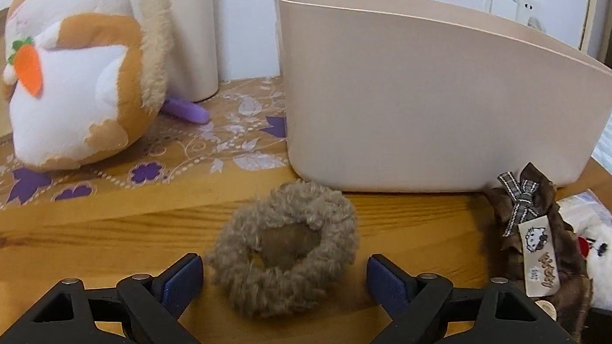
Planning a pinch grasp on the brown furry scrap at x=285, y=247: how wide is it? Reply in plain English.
7.7 centimeters, roughly.
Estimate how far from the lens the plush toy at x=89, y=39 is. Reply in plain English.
I'd estimate 17.5 centimeters.
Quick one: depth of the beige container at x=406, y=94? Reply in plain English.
Roughly 15.7 centimeters from the viewpoint.
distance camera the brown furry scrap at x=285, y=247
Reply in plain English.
Depth: 16.0 centimeters.
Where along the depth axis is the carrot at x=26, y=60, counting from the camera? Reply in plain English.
It's 16.1 centimeters away.
